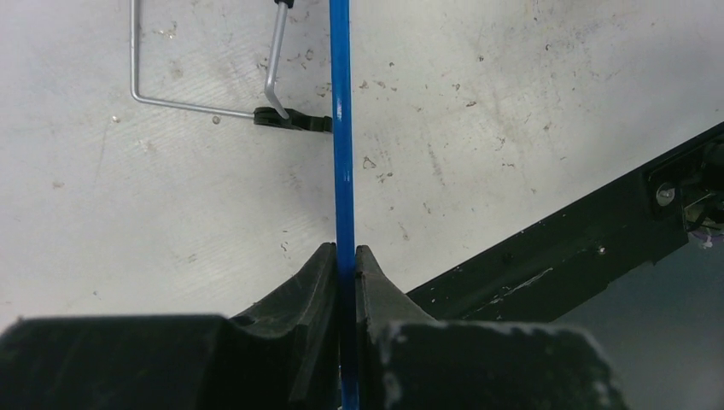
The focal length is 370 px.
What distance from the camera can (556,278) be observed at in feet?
1.464

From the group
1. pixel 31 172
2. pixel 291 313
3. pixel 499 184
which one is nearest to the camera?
pixel 291 313

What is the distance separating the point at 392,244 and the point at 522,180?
0.163 m

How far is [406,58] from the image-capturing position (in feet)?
1.137

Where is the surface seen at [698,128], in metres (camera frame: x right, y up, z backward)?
(0.421, 0.101, -0.453)

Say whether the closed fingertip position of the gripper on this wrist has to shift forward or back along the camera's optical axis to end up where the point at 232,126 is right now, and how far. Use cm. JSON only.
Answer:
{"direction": "forward", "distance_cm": 17.3}

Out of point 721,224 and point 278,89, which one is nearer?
point 278,89

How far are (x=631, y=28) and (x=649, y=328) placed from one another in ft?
1.291

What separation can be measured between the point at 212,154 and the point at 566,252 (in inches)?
16.10

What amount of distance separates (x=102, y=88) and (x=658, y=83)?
22.47 inches

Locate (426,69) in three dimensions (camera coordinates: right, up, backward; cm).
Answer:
(6.4, 13.4, -35.4)

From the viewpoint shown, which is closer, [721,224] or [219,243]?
[219,243]

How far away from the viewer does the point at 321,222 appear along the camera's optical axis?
361mm

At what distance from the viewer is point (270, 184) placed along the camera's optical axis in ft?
1.119

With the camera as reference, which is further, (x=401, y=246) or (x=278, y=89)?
(x=401, y=246)

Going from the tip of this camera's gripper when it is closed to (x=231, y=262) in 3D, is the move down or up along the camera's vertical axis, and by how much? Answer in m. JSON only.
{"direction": "down", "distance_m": 0.033}

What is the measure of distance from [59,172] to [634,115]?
1.917 feet

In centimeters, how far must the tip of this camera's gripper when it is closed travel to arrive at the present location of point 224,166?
21.9

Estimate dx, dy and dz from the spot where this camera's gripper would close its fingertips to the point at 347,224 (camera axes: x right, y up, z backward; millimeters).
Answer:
(1, 12, 30)

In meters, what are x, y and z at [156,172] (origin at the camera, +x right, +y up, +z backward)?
(-0.174, 0.031, -0.315)

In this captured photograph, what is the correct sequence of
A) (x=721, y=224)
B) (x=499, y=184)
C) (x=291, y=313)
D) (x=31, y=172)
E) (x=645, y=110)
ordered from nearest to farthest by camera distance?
(x=291, y=313), (x=31, y=172), (x=499, y=184), (x=645, y=110), (x=721, y=224)

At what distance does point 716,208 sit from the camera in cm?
48.1

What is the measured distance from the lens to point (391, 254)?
0.387 meters

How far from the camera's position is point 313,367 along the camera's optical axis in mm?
68

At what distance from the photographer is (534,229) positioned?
42.5 centimetres

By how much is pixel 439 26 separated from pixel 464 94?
0.068 meters

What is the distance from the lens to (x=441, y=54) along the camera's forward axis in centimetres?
35.4
